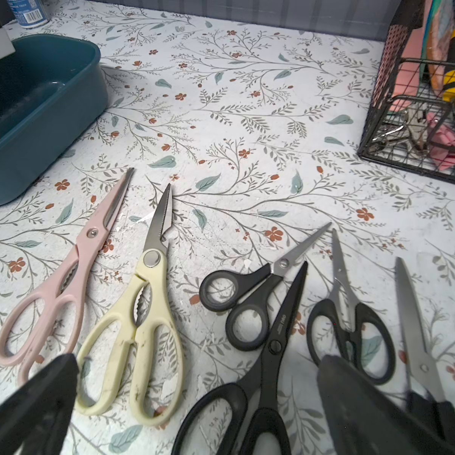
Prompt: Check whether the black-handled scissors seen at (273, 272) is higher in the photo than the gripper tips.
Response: yes

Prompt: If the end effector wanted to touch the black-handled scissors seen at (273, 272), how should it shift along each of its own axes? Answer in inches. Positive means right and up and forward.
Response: 2.4, -1.8, 4.6

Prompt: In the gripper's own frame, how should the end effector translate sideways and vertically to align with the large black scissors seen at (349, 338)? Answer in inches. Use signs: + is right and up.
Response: 4.3, -2.7

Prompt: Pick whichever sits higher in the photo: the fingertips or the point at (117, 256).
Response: the point at (117, 256)

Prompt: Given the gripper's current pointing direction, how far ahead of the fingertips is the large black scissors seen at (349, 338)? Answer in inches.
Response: 2.8

